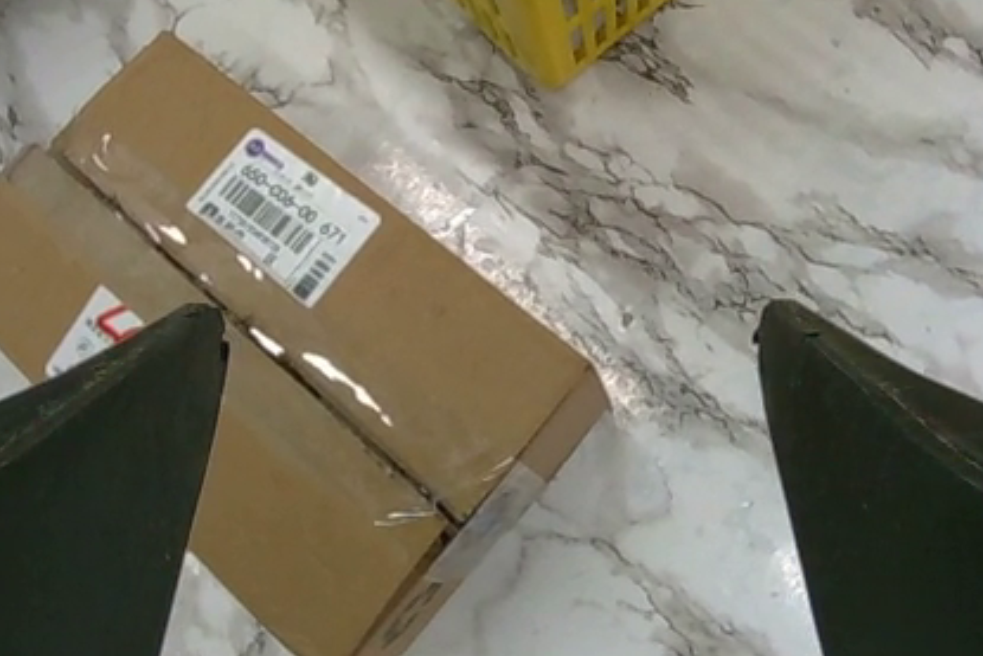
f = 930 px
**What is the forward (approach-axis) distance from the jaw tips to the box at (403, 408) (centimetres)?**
8.2 cm

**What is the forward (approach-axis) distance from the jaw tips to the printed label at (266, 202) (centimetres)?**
16.7 cm

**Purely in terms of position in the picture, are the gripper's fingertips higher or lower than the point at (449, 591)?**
higher

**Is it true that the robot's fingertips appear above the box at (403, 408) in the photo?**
yes

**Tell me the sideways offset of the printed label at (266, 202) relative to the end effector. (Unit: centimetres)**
left 10.0 cm

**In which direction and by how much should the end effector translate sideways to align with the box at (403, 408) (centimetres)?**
left 3.9 cm

